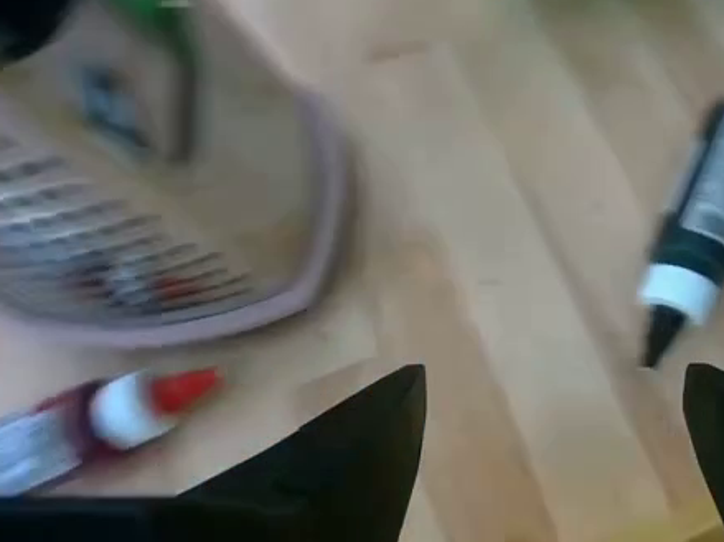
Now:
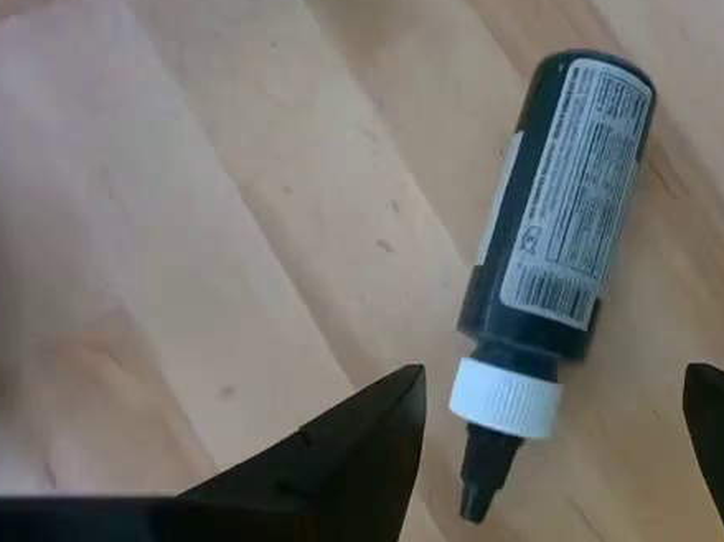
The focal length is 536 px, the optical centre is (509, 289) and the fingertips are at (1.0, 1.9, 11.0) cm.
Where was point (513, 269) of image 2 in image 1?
[693, 209]
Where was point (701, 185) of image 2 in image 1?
out of view
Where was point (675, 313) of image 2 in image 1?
out of view
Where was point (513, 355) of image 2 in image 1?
[690, 259]
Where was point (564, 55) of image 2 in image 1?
out of view
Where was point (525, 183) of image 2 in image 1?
[701, 164]
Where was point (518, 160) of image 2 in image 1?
[696, 152]
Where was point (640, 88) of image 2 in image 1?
out of view
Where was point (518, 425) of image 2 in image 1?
[687, 304]
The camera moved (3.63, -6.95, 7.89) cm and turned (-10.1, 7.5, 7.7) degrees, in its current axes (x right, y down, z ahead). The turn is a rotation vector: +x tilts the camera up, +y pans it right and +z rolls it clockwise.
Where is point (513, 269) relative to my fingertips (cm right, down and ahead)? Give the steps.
Match in image 1: (693, 209)
Lens distortion: small
Corrected for the turn = (693, 209) rotated by (10.1, -7.5, -7.7) degrees = (605, 94)
Shift in y = 94 − 269 = -175 px
Pixels from centre = 94 − 289 = -195 px
Depth = (focal length × move down − pixels from centre × move ahead) / shift = (536 × (-6.95) − (-195) × 7.89) / (-175) = (-3725.2 − (-1538.55)) / (-175) = -2186.65 / (-175) = 12.5 cm
Right of the camera = (x − centre x) × depth / focal length = (513 − 509) × 12.5 / 536 = 0.1 cm
Down from the camera = (y − centre y) × depth / focal length = (269 − 289) × 12.5 / 536 = -0.5 cm
From the fingertips = (right, down, depth) − fingertips = (0.1, -0.5, 12.5) − (1.0, 1.9, 11.0) = (-0.9, -2.4, 1.5) cm
If I closed now, would that point be between the fingertips? no
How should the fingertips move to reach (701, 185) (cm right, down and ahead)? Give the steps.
Match in image 1: out of view, so can't triangulate
Depth ≈ 16.3 cm
Right of the camera = (x − centre x) × depth / focal length = (701 − 509) × 16.3 / 536 = 5.8 cm
Down from the camera = (y − centre y) × depth / focal length = (185 − 289) × 16.3 / 536 = -3.2 cm
From the fingertips = (right, down, depth) − fingertips = (5.8, -3.2, 16.3) − (1.0, 1.9, 11.0) = (4.8, -5.1, 5.3) cm
If I closed now, would that point be between the fingertips? no
